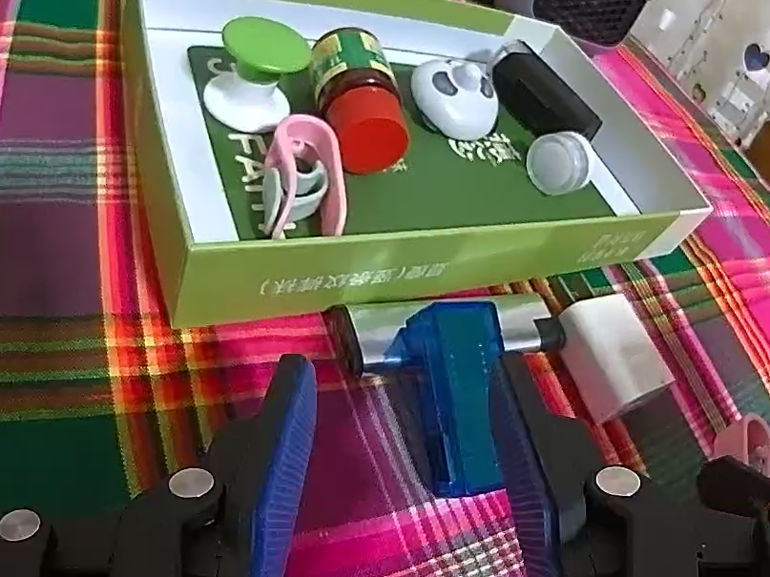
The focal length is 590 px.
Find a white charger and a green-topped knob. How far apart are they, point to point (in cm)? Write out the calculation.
White charger: pixel (613, 358), depth ≈ 17.9 cm
Green-topped knob: pixel (256, 57), depth ≈ 18.8 cm
Offset in the image plane ≈ 15.4 cm
Depth offset = 18.8 - 17.9 = 0.9 cm
Straight-line distance = sqrt(offset in the image plane^2 + depth offset^2) = sqrt(15.4^2 + 0.9^2) = 15.4 cm
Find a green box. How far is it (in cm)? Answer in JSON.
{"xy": [399, 267], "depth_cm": 16.4}
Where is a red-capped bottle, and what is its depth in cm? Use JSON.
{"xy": [365, 110], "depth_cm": 19.6}
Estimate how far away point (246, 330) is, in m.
0.154
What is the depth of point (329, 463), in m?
0.138
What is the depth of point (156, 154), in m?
0.147
